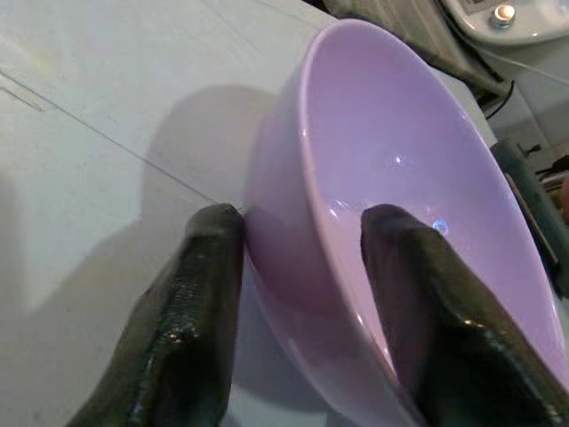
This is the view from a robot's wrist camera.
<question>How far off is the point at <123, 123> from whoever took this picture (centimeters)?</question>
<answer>12.3 cm.</answer>
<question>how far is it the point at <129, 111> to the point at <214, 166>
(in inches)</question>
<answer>1.4 in.</answer>
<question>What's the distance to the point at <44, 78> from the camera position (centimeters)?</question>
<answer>11.1 cm.</answer>
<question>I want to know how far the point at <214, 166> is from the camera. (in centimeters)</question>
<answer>14.1 cm.</answer>
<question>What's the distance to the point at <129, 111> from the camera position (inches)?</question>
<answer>5.0 in.</answer>
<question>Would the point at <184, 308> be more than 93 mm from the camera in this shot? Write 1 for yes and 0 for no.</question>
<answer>0</answer>
